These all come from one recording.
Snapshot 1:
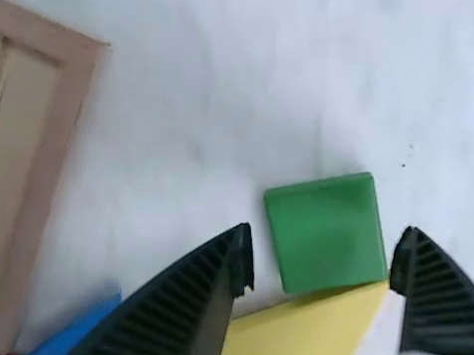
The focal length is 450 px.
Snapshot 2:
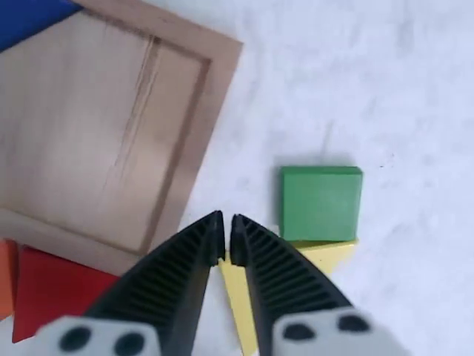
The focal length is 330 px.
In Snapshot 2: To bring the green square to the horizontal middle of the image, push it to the left.
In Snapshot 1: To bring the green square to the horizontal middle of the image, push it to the left.
